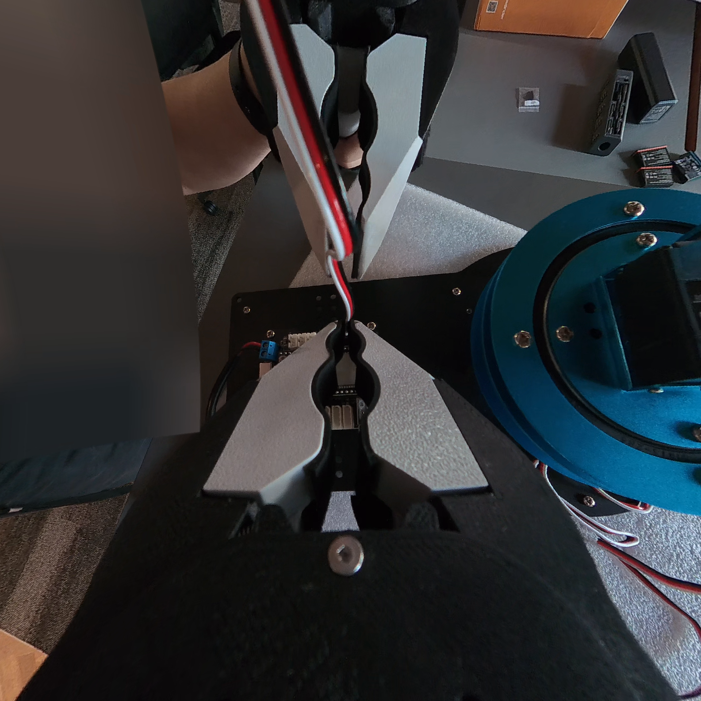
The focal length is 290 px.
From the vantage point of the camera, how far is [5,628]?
115.4 centimetres

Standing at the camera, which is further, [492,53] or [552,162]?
[492,53]

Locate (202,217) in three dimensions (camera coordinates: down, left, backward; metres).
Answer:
(-0.685, 0.760, -1.513)

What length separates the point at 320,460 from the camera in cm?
7.2

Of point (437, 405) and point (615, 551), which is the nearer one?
point (437, 405)

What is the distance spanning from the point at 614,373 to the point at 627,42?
945 millimetres

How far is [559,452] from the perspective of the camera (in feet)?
0.332

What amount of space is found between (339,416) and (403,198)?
0.541 ft

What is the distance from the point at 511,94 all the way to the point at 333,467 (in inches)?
34.34

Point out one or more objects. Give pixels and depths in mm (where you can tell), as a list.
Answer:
- blue terminal block [267,351]: 166 mm
- white connector [347,417]: 158 mm
- cardboard box [550,19]: 646 mm
- wire [347,299]

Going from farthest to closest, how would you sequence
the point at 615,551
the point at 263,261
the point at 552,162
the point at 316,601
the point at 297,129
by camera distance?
the point at 552,162 → the point at 263,261 → the point at 615,551 → the point at 297,129 → the point at 316,601

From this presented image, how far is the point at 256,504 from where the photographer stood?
0.063 m

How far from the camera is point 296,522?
0.260ft

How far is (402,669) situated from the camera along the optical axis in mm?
39

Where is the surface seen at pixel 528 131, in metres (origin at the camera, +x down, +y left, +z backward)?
(-0.463, -0.377, -0.623)

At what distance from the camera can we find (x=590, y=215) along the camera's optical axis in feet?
0.390

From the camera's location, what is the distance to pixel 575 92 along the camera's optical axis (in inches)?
24.90

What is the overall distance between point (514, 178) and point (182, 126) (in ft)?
0.932
